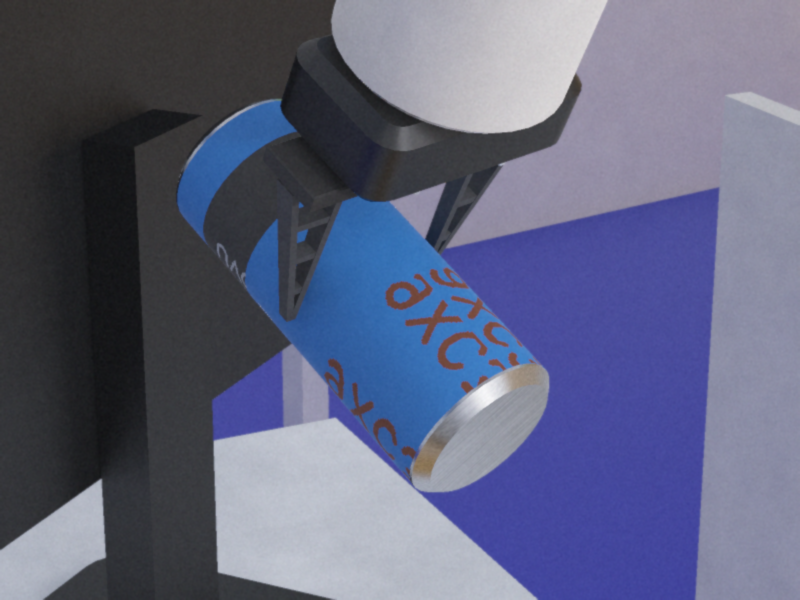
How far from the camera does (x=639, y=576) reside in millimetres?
2752

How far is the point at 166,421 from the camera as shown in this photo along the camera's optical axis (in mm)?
886

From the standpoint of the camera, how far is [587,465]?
308.3 centimetres

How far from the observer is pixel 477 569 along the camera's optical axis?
108.1 cm

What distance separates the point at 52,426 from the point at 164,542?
83mm

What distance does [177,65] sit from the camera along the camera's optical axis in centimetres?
90.1

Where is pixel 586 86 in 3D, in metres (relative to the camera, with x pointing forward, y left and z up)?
(4.122, -0.378, 0.432)

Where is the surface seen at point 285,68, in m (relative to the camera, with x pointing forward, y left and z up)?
(0.995, 0.056, 0.113)

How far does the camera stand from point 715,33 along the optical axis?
14.058ft

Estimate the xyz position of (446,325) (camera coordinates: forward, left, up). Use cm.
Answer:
(60.4, -1.4, -0.8)

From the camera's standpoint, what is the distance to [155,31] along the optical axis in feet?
2.888

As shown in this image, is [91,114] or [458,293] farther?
[91,114]

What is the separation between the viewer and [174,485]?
2.957ft

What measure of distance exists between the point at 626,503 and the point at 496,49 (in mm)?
2475

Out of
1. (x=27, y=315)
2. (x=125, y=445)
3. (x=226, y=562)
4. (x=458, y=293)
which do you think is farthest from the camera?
(x=226, y=562)

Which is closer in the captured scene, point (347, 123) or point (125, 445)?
point (347, 123)

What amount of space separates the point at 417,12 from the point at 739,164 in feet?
2.721

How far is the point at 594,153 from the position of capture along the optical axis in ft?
13.738

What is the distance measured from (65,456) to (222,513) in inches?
11.25

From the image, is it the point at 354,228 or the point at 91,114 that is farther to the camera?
the point at 91,114

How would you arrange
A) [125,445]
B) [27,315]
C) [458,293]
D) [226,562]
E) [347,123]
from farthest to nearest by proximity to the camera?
[226,562], [125,445], [27,315], [458,293], [347,123]

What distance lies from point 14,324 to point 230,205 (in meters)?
0.209

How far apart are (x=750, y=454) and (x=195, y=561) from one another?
21.67 inches
